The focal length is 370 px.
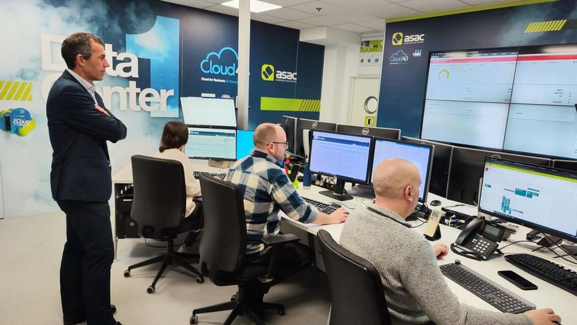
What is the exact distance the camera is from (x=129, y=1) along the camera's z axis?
15.7ft

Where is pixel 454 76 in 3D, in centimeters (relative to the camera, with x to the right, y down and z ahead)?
(223, -115, 493)

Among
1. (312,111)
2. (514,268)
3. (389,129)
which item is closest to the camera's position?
(514,268)

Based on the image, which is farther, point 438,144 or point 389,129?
point 389,129

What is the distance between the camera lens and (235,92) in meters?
5.98

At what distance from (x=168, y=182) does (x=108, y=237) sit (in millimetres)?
579

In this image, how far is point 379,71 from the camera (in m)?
6.54

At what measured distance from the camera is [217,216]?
6.68ft

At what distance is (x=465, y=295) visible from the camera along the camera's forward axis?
4.81 feet

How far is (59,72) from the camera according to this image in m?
4.27

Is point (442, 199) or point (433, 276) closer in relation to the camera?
point (433, 276)

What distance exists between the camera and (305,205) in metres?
2.14

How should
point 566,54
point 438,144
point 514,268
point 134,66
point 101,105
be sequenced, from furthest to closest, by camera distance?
point 134,66 > point 566,54 > point 438,144 > point 101,105 > point 514,268

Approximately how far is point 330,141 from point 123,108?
3.29 metres

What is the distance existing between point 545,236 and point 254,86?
500cm

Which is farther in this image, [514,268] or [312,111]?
[312,111]

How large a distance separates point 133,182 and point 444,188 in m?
2.25

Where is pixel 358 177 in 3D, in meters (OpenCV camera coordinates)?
(0.52, 0.11, 2.72)

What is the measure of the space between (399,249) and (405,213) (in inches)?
8.5

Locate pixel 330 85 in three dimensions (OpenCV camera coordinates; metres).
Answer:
(0.82, -1.51, 7.17)

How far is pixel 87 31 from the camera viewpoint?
4512 millimetres

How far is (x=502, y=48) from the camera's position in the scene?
175 inches

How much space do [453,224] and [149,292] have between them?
2.19 m
